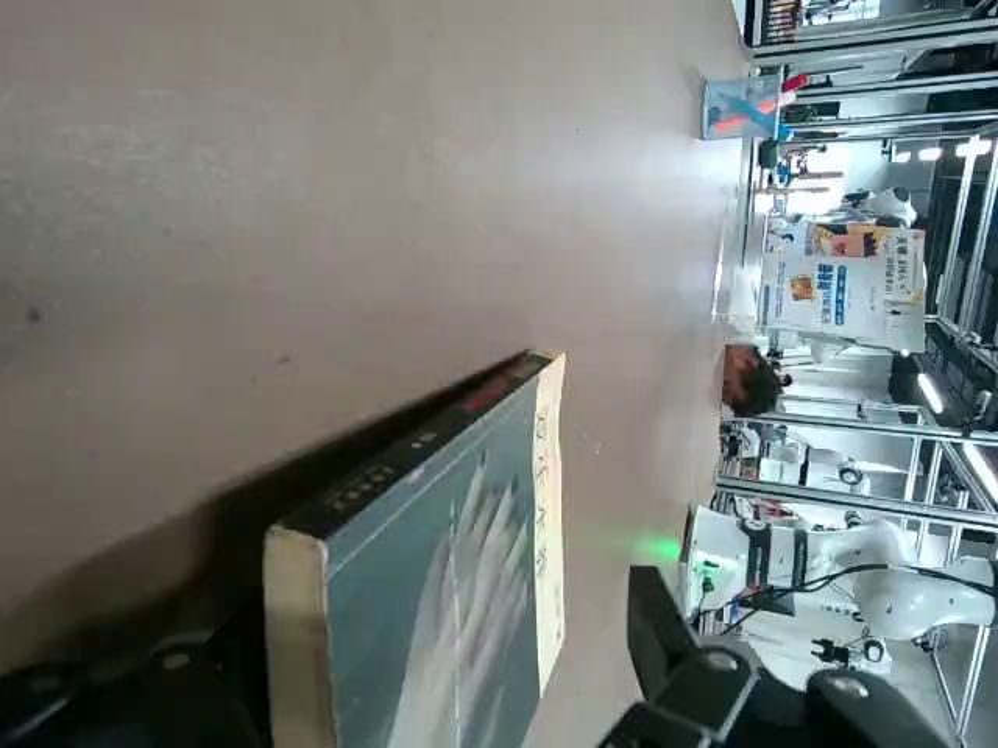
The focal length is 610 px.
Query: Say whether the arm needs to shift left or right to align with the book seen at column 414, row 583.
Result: left
